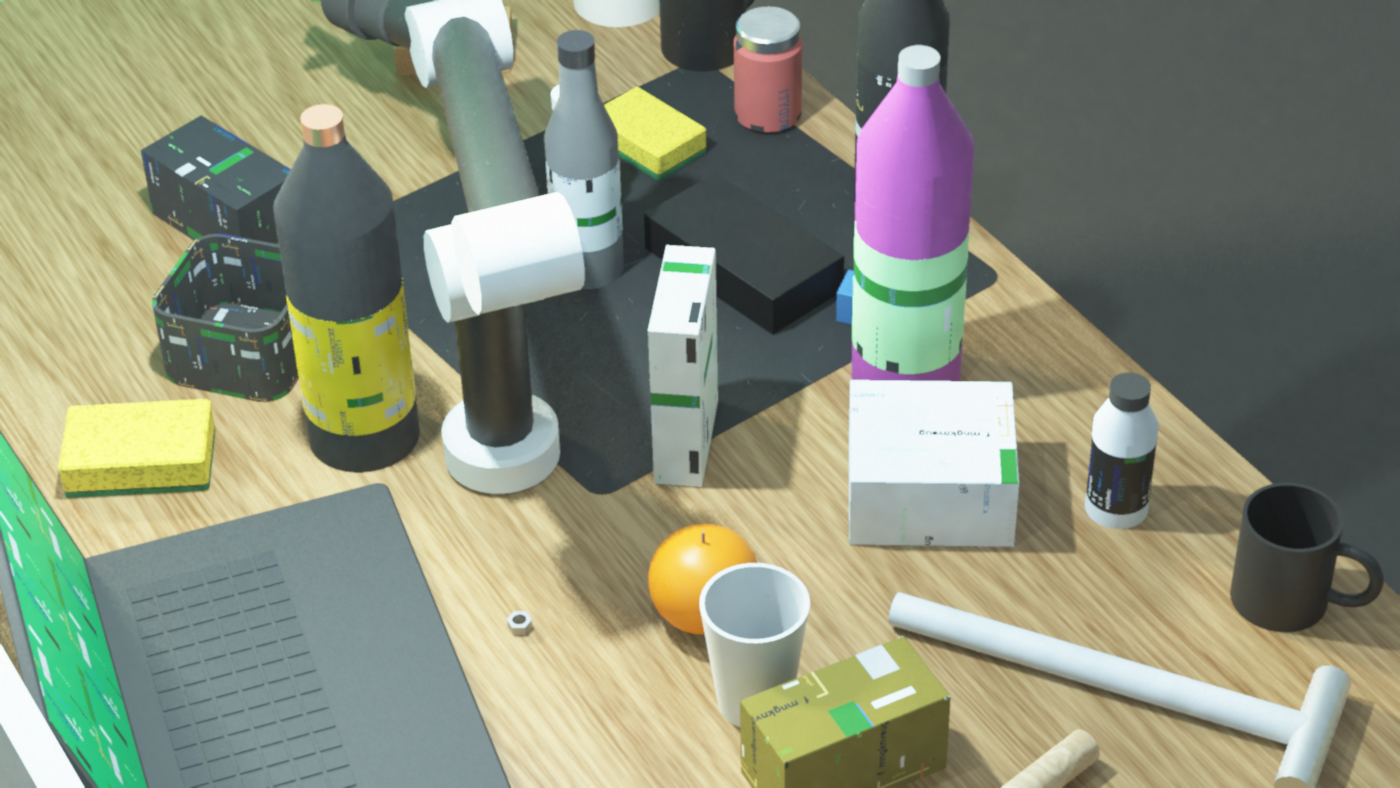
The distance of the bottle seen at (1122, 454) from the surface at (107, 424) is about 0.78 m.
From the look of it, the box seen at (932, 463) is 2.05 m from the camera.
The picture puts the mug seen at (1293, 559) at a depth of 1.96 m.
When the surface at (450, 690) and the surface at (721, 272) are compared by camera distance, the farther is the surface at (721, 272).
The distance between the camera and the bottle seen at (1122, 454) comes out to 2.04 m.
